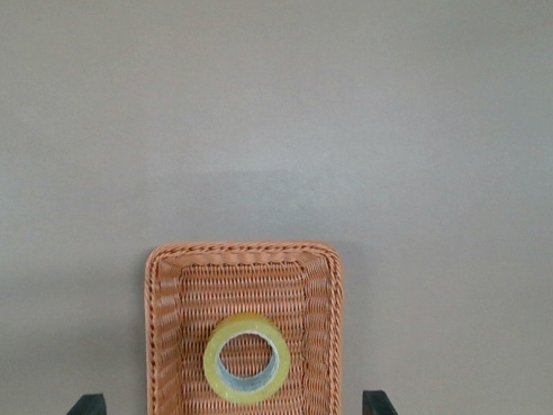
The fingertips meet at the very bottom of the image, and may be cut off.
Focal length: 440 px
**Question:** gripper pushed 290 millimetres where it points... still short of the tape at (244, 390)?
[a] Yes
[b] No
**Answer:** [a]

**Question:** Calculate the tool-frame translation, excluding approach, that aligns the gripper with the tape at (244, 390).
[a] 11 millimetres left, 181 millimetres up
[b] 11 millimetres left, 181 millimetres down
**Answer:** [b]

